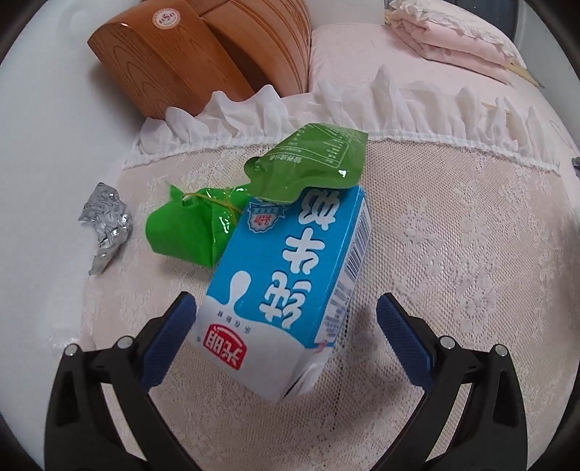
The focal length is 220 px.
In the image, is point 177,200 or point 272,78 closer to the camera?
point 177,200

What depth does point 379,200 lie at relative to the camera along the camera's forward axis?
0.481 feet

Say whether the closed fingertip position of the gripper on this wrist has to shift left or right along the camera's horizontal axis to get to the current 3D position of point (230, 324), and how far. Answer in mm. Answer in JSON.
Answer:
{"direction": "left", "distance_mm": 26}

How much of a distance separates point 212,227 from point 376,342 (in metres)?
0.122

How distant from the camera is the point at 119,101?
0.206 metres

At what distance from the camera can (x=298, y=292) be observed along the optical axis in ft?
0.316

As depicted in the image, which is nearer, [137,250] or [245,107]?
[137,250]

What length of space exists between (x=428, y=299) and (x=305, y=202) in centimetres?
9.7

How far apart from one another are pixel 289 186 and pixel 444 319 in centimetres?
12.3

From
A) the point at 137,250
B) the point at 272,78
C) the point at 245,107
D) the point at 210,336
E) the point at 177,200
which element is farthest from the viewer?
the point at 272,78

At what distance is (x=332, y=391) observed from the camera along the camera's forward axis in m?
0.110

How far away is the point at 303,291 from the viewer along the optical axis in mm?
96

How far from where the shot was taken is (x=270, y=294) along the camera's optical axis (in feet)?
0.326

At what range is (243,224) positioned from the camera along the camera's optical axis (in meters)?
0.119

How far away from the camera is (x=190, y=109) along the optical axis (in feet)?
0.760

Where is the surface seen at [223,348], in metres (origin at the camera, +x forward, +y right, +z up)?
(0.097, -0.031, -0.055)

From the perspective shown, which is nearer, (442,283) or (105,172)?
(442,283)

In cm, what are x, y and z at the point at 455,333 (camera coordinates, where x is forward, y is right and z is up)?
(10.1, 10.8, -6.2)

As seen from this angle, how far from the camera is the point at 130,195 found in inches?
8.51

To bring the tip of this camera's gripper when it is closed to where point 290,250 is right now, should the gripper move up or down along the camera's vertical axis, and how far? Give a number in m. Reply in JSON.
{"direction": "up", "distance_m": 0.028}

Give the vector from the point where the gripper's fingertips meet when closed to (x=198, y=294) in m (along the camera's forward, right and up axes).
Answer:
(0.022, -0.064, -0.008)

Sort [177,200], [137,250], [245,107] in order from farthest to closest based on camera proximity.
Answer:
[245,107] > [137,250] > [177,200]

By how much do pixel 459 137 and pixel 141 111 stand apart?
1.253 ft

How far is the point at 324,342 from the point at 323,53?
1.155 m

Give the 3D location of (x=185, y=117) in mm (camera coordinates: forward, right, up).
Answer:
(222, -120, 142)

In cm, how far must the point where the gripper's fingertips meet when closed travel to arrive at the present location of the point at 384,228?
7.7

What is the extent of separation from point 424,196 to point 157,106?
0.320 meters
